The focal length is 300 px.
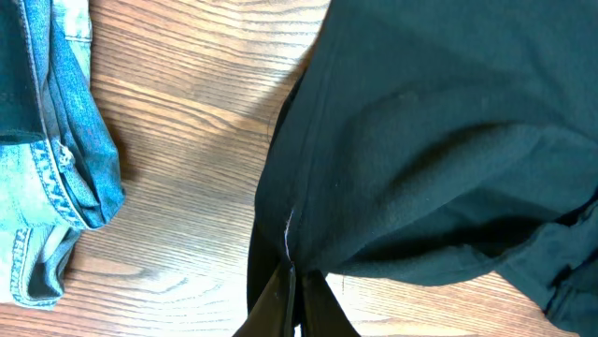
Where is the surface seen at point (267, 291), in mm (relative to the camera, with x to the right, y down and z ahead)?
(-8, 29, 71)

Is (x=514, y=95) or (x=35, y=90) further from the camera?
(x=514, y=95)

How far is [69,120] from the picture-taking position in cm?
21.9

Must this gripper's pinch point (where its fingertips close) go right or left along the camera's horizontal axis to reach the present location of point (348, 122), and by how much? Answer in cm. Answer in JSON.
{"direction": "right", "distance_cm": 4.6}

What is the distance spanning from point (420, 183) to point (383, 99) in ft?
0.276

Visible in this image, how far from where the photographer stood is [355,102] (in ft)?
0.929

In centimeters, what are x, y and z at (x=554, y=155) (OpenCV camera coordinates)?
(25.1, -1.3, 29.6)

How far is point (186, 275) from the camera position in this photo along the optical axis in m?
0.287

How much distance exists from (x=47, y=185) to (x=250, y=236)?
0.159 metres

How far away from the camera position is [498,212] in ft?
1.004

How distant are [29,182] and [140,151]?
82 mm

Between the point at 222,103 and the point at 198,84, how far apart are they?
0.025 meters

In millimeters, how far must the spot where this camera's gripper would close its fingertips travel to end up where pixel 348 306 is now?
248

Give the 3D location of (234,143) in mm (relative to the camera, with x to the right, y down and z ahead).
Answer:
(-59, -23, 271)

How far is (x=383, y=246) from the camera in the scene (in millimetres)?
302

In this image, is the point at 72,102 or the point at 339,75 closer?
the point at 72,102

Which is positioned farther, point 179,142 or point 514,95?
point 514,95

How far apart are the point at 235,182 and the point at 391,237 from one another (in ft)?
0.528

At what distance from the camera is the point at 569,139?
11.51 inches

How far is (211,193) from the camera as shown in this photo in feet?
0.907

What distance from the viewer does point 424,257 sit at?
30.0 centimetres

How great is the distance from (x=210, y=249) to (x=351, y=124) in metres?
0.177

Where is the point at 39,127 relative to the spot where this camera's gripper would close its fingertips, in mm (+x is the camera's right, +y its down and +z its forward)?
(-149, -58, 78)

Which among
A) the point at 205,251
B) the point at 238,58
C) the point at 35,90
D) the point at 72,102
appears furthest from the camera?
the point at 205,251

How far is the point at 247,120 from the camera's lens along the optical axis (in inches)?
10.60

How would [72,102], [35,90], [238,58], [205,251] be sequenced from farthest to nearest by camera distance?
1. [205,251]
2. [238,58]
3. [72,102]
4. [35,90]

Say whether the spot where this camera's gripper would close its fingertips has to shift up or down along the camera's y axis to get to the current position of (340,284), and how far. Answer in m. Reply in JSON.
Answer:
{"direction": "down", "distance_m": 0.083}
